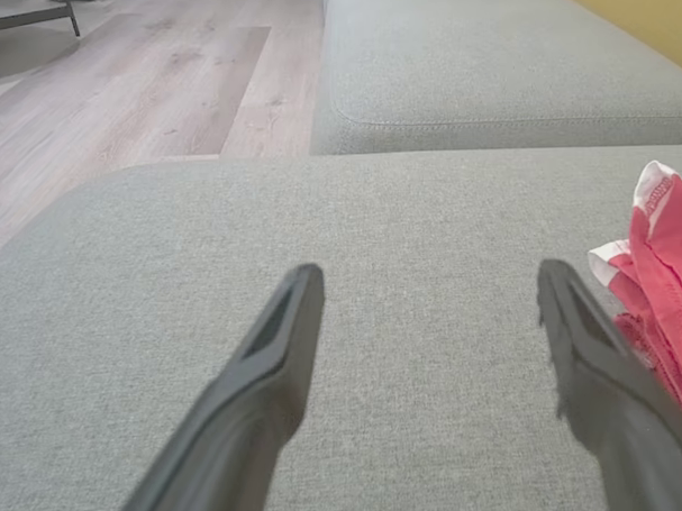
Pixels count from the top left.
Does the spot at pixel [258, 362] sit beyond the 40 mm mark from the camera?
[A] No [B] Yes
B
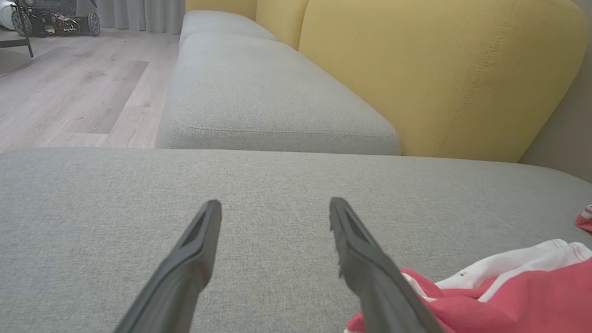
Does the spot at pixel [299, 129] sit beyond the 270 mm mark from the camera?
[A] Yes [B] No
A
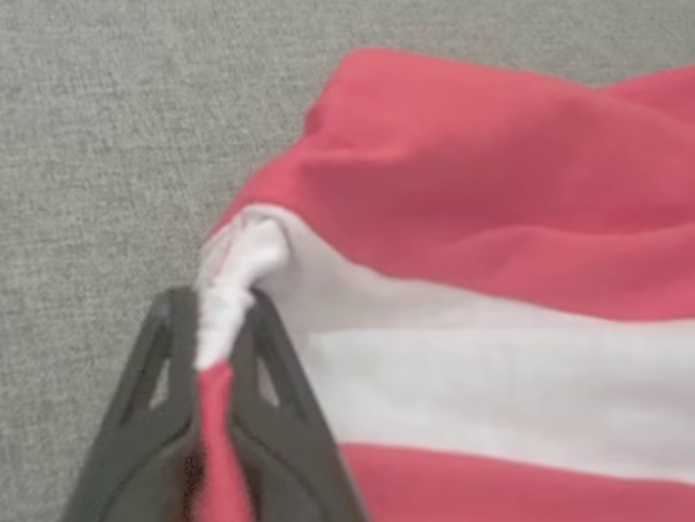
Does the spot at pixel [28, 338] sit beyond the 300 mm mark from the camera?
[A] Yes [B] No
B
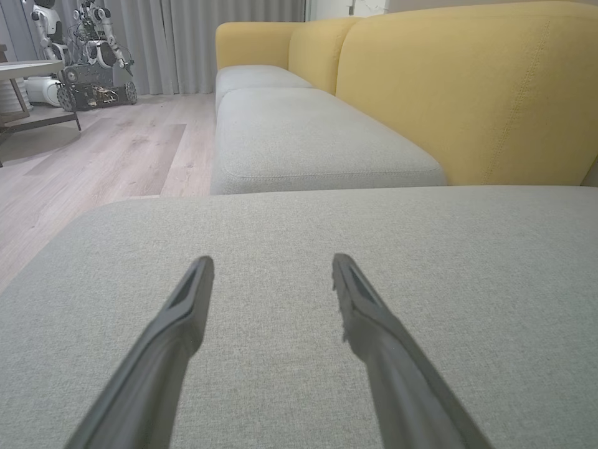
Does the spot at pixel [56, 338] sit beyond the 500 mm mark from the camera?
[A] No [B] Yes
A
